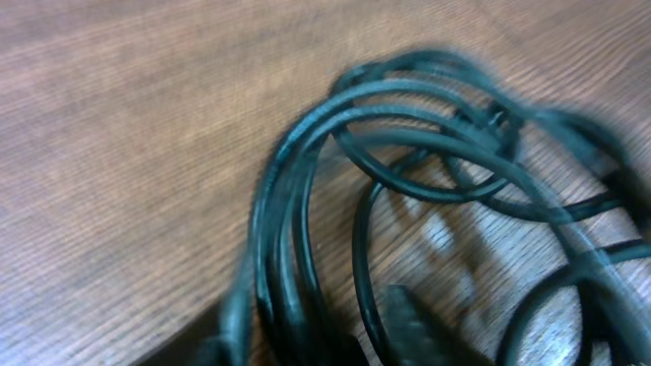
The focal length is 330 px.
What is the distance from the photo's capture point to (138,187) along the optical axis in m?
0.12

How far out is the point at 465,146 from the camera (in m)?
0.13

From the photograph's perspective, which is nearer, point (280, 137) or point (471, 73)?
point (280, 137)

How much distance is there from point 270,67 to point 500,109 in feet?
0.37

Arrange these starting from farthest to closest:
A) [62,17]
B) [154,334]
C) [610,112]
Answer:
1. [610,112]
2. [62,17]
3. [154,334]

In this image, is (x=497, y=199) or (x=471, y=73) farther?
(x=471, y=73)

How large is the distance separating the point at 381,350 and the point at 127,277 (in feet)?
0.28

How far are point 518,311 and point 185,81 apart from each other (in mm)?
163

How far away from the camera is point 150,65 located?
14.1cm

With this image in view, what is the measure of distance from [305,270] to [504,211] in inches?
3.46

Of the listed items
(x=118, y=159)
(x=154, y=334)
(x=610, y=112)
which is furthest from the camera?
(x=610, y=112)

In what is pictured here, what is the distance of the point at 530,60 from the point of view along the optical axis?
189mm

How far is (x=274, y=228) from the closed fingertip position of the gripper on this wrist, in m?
0.03

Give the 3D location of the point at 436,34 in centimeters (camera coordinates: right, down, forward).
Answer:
(6.2, -8.4, 18.3)

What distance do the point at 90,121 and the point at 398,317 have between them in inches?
5.16

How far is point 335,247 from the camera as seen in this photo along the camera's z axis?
0.402 ft

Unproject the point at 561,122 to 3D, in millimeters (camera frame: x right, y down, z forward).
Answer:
(122, -32, 169)

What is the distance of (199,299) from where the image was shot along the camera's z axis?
0.352ft

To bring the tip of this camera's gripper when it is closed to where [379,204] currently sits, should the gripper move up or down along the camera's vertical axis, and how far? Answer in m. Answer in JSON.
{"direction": "up", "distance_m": 0.025}

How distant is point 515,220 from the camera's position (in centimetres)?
14.2

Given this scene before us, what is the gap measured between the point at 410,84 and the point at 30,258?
156mm

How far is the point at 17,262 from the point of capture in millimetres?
102

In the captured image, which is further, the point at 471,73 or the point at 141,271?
the point at 471,73

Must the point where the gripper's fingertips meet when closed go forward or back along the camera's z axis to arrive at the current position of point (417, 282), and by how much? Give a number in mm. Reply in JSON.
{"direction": "forward", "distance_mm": 27}

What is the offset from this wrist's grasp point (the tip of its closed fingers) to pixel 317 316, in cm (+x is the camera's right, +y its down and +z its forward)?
(-0.2, 1.0, 1.2)

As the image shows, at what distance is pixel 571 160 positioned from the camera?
162mm

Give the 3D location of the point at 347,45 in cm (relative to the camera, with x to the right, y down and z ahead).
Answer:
(1.1, -7.1, 16.7)
